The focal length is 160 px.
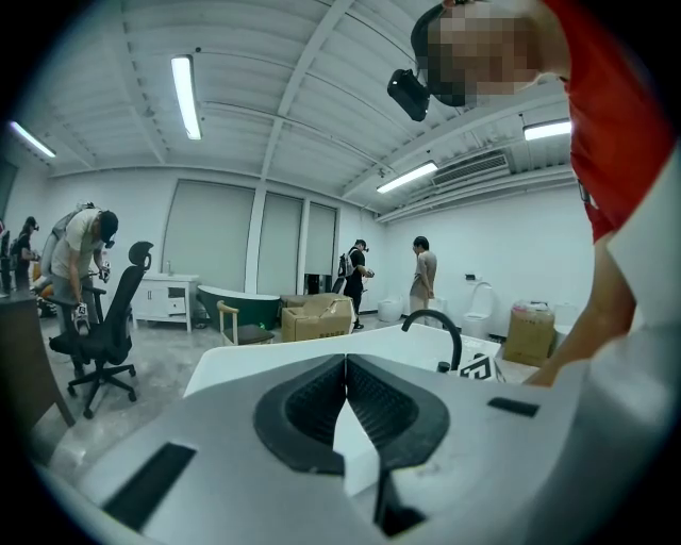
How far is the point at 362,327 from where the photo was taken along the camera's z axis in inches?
116.60

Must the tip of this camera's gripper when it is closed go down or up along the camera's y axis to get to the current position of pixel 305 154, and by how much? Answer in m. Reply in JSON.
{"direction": "up", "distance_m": 1.977}

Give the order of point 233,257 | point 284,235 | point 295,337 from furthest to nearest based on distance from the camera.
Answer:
point 284,235
point 233,257
point 295,337

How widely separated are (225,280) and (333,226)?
251.6 centimetres

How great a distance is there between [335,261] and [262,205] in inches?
75.02

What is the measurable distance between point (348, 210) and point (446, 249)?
92.19 inches

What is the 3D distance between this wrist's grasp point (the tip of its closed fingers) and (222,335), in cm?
153.0

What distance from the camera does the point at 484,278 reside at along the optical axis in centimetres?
228.9

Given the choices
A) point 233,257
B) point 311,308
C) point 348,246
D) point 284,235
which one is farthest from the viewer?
point 348,246

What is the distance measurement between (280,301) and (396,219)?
132.83 inches

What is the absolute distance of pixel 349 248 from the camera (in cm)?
368.5

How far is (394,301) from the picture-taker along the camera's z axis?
3512mm

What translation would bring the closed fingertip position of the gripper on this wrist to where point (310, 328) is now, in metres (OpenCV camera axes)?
(-0.376, 0.591, 1.653)

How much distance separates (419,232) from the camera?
3.418m

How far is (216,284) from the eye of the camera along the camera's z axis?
94.28 inches

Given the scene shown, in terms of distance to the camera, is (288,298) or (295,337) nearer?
(295,337)

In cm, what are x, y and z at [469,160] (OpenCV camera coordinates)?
(193.9, -171.1, 176.1)

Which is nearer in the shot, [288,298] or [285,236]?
[288,298]

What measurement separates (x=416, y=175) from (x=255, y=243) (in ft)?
9.631

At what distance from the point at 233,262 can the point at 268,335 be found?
1.996 meters

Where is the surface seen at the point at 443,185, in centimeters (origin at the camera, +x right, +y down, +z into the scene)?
(179.6, -154.7, 238.7)

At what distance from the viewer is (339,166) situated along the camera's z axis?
2.545m

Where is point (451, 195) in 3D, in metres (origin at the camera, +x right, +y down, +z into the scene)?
(1.960, -1.384, 2.396)

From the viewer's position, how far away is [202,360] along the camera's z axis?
500 mm

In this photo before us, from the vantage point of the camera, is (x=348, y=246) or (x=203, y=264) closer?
(x=203, y=264)

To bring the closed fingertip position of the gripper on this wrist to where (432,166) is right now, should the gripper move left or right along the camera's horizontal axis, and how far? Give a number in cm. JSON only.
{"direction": "right", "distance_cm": 127.2}

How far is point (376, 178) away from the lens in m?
2.590
